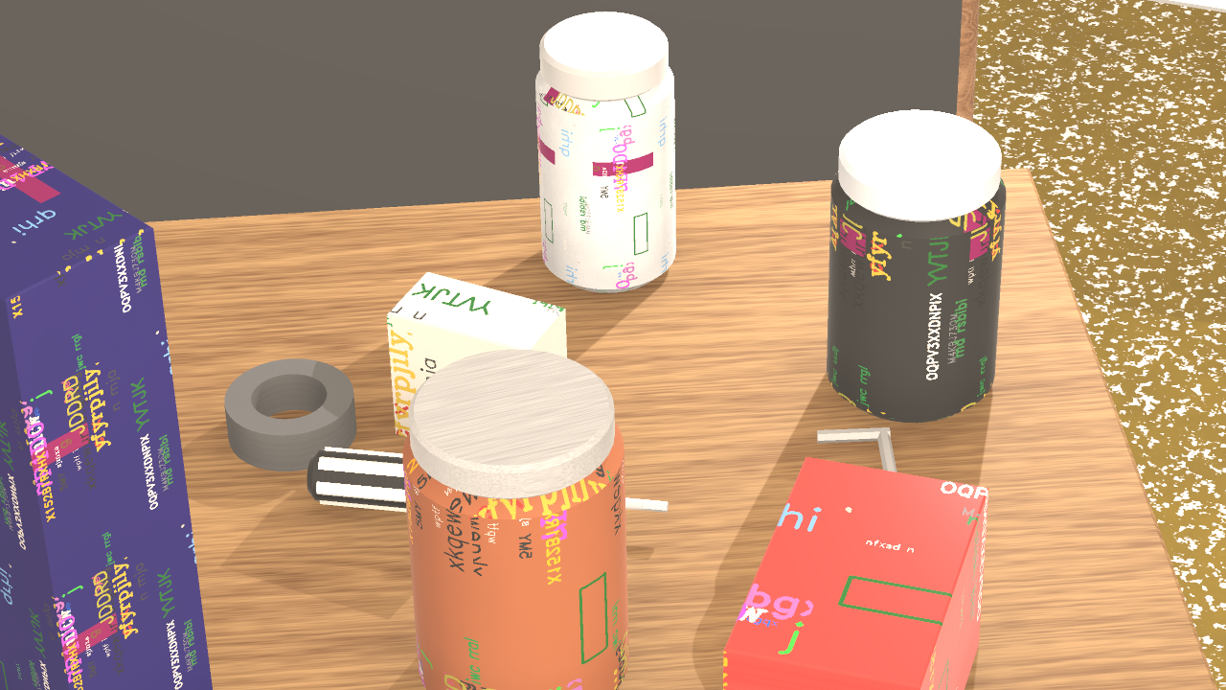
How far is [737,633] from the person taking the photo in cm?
107.1

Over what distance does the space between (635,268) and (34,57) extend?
441 millimetres

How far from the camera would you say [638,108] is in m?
1.325

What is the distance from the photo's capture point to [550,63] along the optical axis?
4.342 feet

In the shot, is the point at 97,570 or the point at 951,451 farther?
the point at 951,451

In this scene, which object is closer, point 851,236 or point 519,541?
point 519,541

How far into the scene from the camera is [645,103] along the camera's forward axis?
1.327m

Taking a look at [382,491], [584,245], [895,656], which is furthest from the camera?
[584,245]

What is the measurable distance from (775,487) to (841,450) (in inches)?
1.47

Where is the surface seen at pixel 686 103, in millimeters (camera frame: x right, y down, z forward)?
(41, -134, 1697)

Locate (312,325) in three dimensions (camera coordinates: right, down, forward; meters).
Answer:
(-0.134, -0.009, 1.367)

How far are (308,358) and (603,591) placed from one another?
27.3cm

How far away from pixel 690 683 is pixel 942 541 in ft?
0.397

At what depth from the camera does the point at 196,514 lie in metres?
1.258

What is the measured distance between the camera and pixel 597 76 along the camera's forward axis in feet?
4.309

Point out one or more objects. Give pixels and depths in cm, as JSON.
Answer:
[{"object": "jar", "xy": [606, 151], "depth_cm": 133.2}]

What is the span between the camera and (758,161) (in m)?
1.723

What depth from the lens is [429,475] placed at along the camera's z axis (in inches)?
43.12
